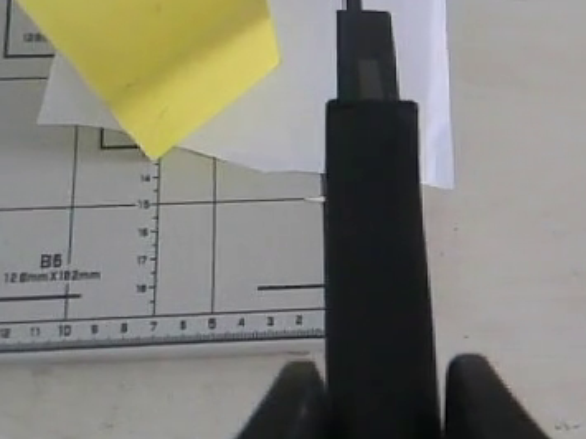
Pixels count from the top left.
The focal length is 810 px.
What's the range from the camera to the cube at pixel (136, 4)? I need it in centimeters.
25.3
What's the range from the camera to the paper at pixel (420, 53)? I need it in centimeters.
34.5
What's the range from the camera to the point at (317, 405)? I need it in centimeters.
10.3
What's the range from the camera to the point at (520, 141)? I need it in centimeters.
33.1
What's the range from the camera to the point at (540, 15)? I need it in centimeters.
34.3
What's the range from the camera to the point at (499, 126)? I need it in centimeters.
33.3
